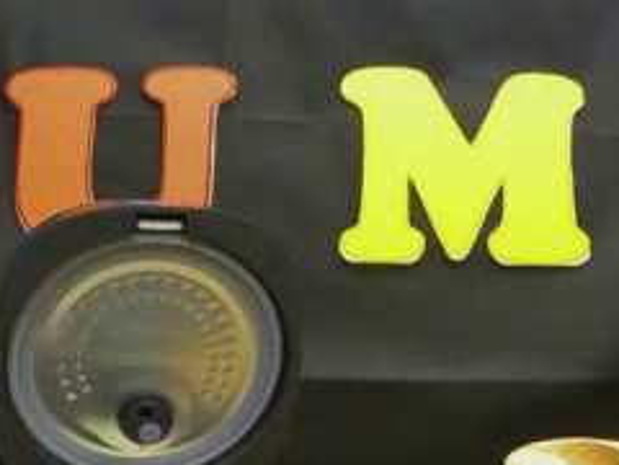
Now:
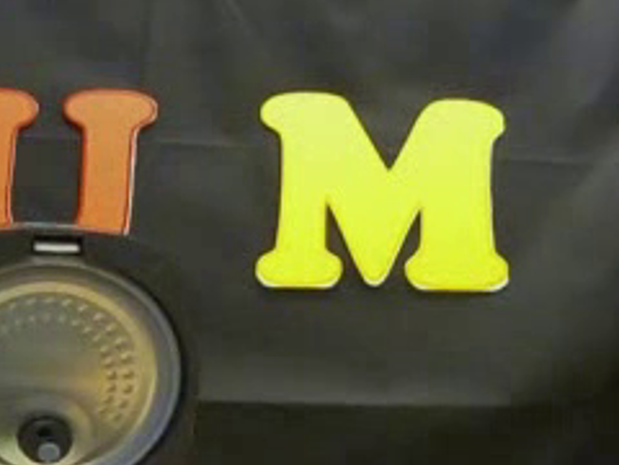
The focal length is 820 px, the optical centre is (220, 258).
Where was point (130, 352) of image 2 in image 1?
[231, 330]
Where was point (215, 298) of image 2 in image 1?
[301, 275]
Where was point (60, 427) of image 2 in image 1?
[162, 407]
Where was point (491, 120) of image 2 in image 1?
[570, 93]
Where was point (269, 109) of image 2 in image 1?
[349, 85]
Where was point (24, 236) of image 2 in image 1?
[122, 214]
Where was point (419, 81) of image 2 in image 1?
[498, 55]
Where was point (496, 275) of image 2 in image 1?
[579, 248]
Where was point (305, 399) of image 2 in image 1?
[391, 376]
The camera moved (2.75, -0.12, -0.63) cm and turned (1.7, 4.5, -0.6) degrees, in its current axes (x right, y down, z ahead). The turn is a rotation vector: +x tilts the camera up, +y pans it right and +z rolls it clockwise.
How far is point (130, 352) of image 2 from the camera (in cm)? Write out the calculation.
Same point in image 1: (231, 330)
Lens distortion: too large to triangulate
Depth by eye: about 57.7 cm
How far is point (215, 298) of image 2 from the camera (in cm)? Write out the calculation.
Same point in image 1: (301, 275)
Lens distortion: small
With the camera's turn undone = (301, 275) rotated by (-1.7, -4.5, 0.6) degrees = (236, 300)
Shift in x = 236 - 215 = 21 px
Pixels from centre = 236 - 220 = 16 px
Depth = (focal length * move right - pixels from centre * move ahead) / shift = (820 * 2.75 - 16 * (-0.63)) / 21 = (2255 - (-10.08)) / 21 = 2265.08 / 21 = 107.9 cm
